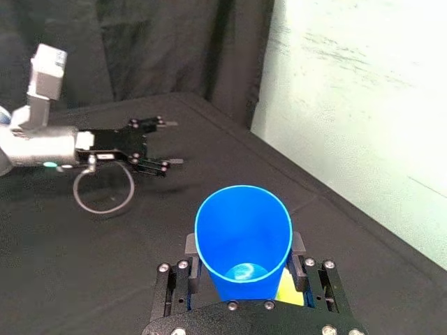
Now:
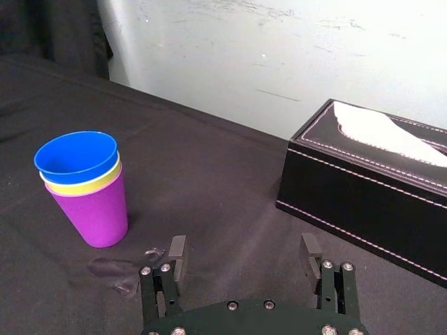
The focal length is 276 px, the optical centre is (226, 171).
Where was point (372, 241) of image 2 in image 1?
out of view
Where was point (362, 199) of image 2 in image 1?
out of view
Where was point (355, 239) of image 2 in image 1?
out of view
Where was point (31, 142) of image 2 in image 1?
[195, 200]
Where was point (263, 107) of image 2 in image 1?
[411, 197]
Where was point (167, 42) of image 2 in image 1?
[318, 103]
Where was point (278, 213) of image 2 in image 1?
out of view
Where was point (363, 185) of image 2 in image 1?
out of view
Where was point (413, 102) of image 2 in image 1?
out of view
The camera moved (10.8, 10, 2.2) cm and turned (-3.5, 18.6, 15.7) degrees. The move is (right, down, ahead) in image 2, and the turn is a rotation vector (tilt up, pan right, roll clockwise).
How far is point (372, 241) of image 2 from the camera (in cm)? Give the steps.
Same point in image 1: out of view, so can't triangulate
Depth by eye ≈ 27.3 cm
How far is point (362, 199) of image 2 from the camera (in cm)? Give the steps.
Same point in image 1: out of view, so can't triangulate
Depth by eye ≈ 25.7 cm
